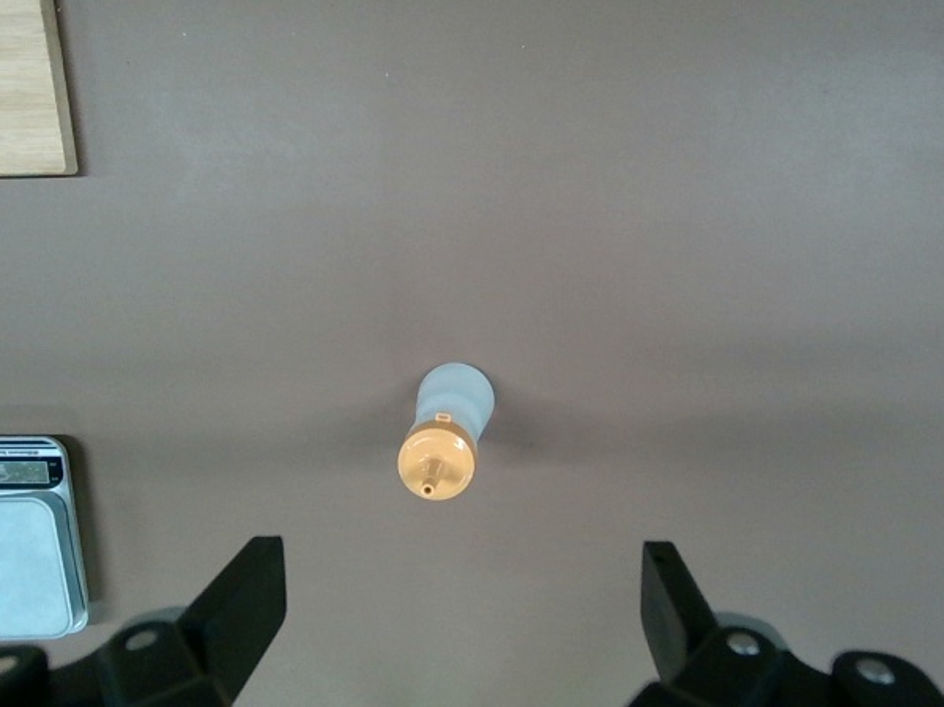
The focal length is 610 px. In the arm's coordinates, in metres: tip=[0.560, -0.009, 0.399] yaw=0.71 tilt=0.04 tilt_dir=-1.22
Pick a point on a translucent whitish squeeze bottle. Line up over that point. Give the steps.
Translucent whitish squeeze bottle: pixel (457, 392)
Going straight down, the gripper lands at: (498, 328)
Gap right in the picture ≈ -0.032 m
Gap up in the picture ≈ -0.042 m
Picture right, in the arm's axes = (cos(yaw), sin(yaw)) = (cos(0.71), sin(0.71)) = (0.758, 0.652)
Picture up, in the arm's axes = (-sin(yaw), cos(yaw)) = (-0.652, 0.758)
Move = gap right × picture right + gap up × picture up = -0.032 × (0.758, 0.652) + (-0.042) × (-0.652, 0.758) = (0.003, -0.053) m
Goal = tip + move = (0.560, -0.009) + (0.003, -0.053) = (0.563, -0.062) m
Length of the move = √(0.003² + (-0.053)²) = 0.053 m
Lined up before moving (within 0.02 m)? 0.053 ≥ 0.02, so no
